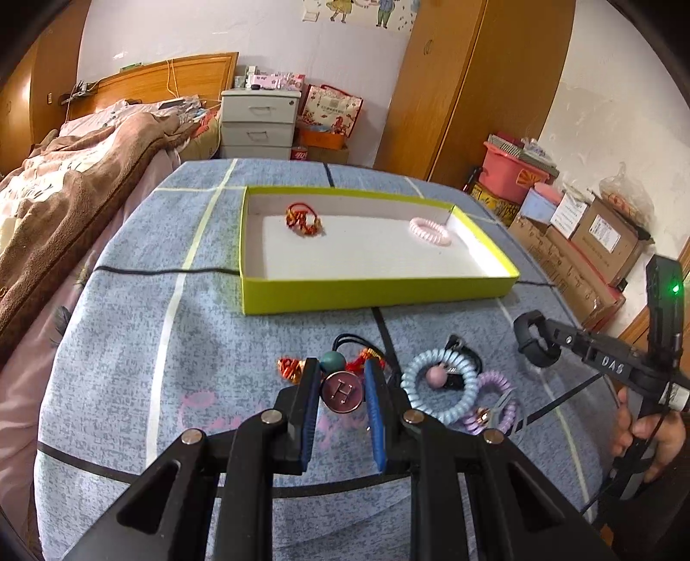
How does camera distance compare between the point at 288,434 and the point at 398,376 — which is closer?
the point at 288,434

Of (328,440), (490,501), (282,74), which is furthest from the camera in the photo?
(282,74)

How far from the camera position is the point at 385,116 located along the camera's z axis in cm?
150.3

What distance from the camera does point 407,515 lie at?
0.338ft

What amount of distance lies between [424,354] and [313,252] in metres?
0.13

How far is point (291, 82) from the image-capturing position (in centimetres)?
114.3

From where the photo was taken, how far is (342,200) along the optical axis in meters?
0.29

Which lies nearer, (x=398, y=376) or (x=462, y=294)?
(x=398, y=376)

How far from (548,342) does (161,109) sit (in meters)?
1.77

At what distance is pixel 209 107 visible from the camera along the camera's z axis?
1.14 meters

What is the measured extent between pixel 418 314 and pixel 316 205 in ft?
0.54

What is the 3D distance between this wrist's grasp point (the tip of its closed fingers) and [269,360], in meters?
0.05

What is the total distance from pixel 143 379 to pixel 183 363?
30 mm

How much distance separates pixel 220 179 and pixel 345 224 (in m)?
0.20

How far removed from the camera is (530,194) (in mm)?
837

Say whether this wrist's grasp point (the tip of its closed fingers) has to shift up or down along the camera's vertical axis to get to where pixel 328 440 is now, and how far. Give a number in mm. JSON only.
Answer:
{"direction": "down", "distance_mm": 45}

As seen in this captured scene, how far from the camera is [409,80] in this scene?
3.698 feet

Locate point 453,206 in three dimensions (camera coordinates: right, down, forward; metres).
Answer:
(0.158, -0.128, 0.334)

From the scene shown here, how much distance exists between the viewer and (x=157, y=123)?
583 millimetres

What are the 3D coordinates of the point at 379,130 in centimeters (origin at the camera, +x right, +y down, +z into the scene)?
(26.8, -116.2, 157.8)

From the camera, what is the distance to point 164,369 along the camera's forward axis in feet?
0.44

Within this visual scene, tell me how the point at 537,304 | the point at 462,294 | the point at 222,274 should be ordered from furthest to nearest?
the point at 537,304 > the point at 462,294 > the point at 222,274

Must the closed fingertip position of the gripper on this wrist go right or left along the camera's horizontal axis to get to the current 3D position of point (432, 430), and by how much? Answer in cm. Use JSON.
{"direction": "right", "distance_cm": 2.8}

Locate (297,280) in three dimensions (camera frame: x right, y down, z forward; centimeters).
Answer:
(-2.7, -1.0, 16.4)

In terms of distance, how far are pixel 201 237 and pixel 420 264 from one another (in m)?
0.22

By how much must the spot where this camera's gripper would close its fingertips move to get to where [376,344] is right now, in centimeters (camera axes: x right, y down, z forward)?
(2.6, -0.1, 5.5)

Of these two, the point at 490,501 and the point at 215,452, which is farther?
the point at 215,452
